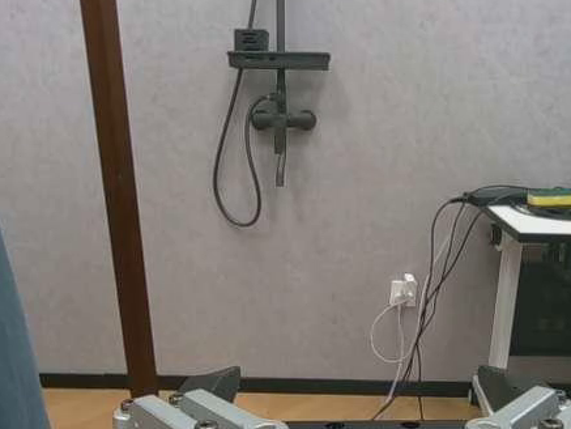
measured depth of the clothes rack at pixel x=115, y=173: 3 feet
pixel x=280, y=391 z distance from camera: 6 feet
pixel x=15, y=190 observed depth: 6 feet
pixel x=163, y=225 distance from viewpoint: 6 feet
point-to-point distance pixel x=280, y=391–the clothes rack at pixel x=115, y=173: 4 feet
